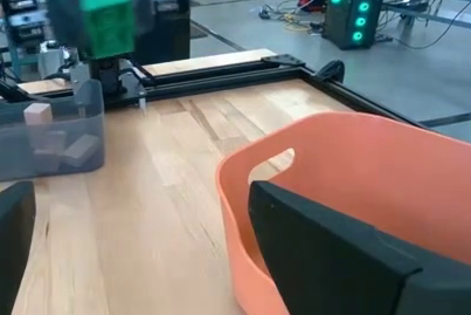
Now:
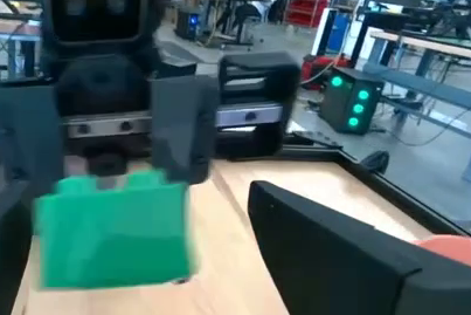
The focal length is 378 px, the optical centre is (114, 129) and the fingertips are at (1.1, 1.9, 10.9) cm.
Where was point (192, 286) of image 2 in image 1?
[169, 188]
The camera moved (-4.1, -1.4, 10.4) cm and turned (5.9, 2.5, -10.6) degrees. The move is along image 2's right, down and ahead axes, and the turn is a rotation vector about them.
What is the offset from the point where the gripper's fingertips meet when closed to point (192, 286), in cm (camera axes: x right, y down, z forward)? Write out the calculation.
Match in image 1: (169, 188)
Lens distortion: small
With the camera's turn undone = (169, 188) rotated by (-5.9, -2.5, 10.6) degrees = (138, 236)
Shift in x = 138 - 192 = -54 px
Pixels from centre = 138 - 114 = 24 px
Depth = (focal length * move right - pixels from centre * move ahead) / shift = (378 * (-4.1) - 24 * 10.4) / (-54) = (-1549.8 - 249.6) / (-54) = -1799.4 / (-54) = 33.3 cm
Right of the camera = (x - centre x) * depth / focal length = (192 - 114) * 33.3 / 378 = 6.9 cm
Down from the camera = (y - centre y) * depth / focal length = (286 - 129) * 33.3 / 378 = 13.8 cm
Offset = (right, down, depth) - fingertips = (6.9, 13.8, 33.3) - (1.1, 1.9, 10.9) = (5.8, 11.9, 22.4) cm
If I closed now, would that point be between the fingertips? no
